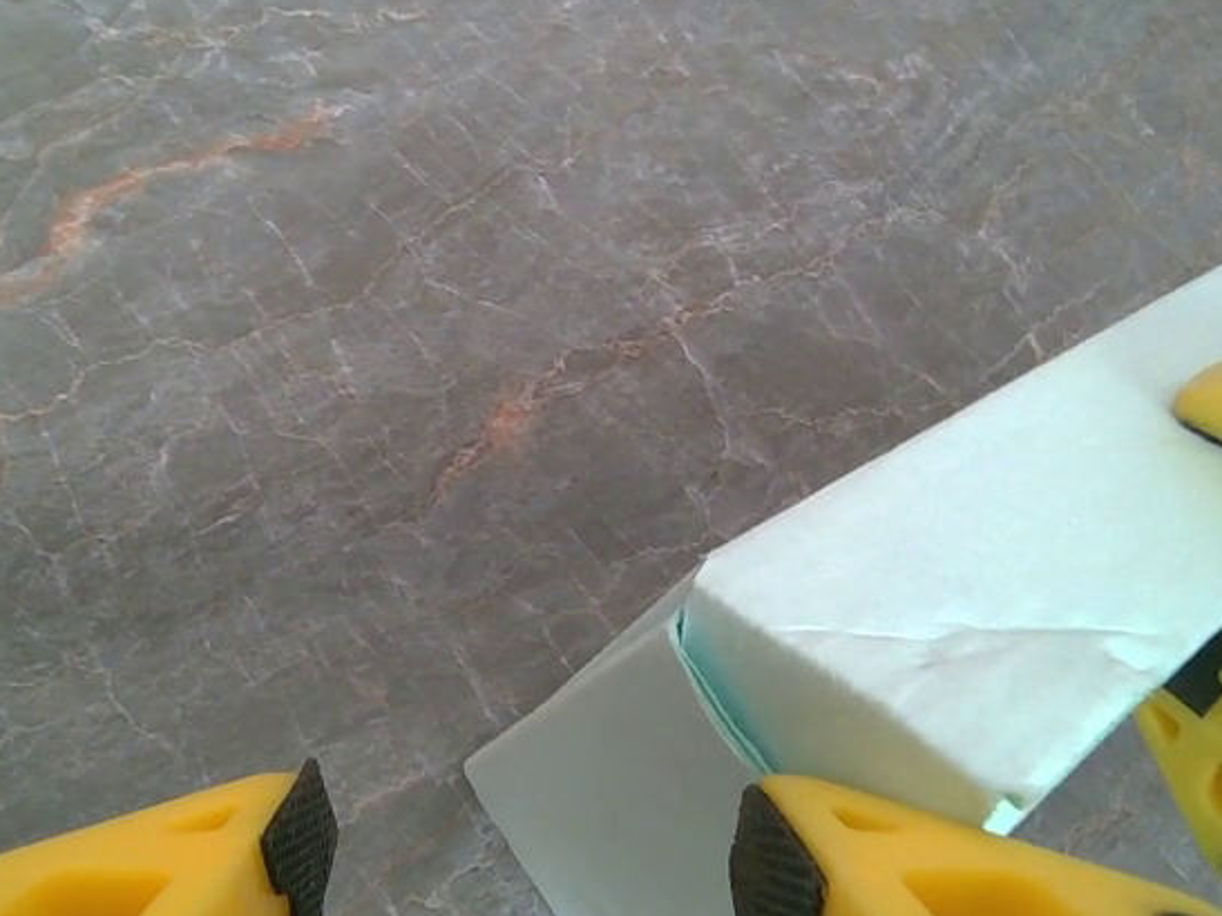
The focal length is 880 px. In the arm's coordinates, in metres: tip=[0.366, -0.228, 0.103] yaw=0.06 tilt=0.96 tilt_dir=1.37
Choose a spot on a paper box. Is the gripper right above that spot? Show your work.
Paper box: pixel (934, 602)
Going straight down, the gripper lands at: (377, 866)
Error right in the image ~ 0.038 m
Error up in the image ~ 0.021 m
Image right, in the arm's axes = (cos(yaw), sin(yaw)) = (cos(0.06), sin(0.06)) = (0.998, 0.060)
Image up, in the arm's axes = (-sin(yaw), cos(yaw)) = (-0.060, 0.998)
Move = error right * image right + error up * image up = 0.038 * (0.998, 0.060) + 0.021 * (-0.060, 0.998) = (0.037, 0.023) m
Goal = tip + move = (0.366, -0.228) + (0.037, 0.023) = (0.403, -0.205) m
Length of the move = sqrt(0.037**2 + 0.023**2) = 0.044 m
Lined up (within 0.02 m)? 0.044 >= 0.02, so no
